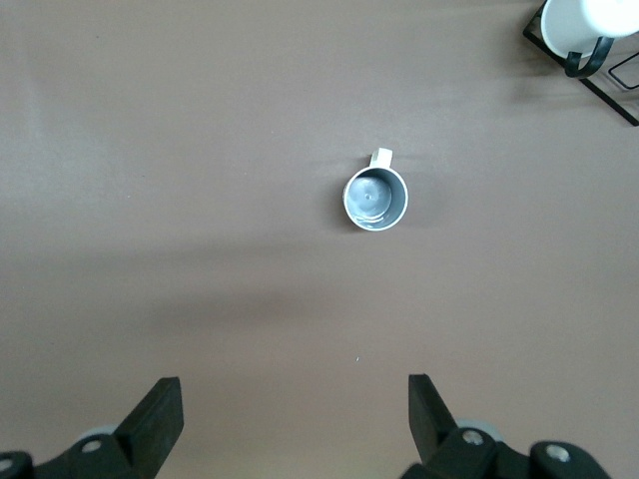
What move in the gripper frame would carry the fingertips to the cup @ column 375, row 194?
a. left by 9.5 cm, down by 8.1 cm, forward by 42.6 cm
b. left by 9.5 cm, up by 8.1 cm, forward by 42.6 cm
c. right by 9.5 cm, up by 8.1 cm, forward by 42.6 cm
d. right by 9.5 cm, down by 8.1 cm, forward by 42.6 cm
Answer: c
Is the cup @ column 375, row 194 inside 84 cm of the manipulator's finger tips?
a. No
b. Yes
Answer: b
